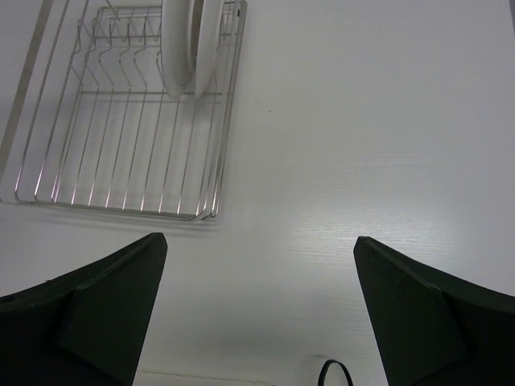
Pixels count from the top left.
The axial distance from the jaws to the rack seen at column 121, row 145 is 13 inches.
Horizontally, the rack seen at column 121, row 145 is offset from the gripper to the left.
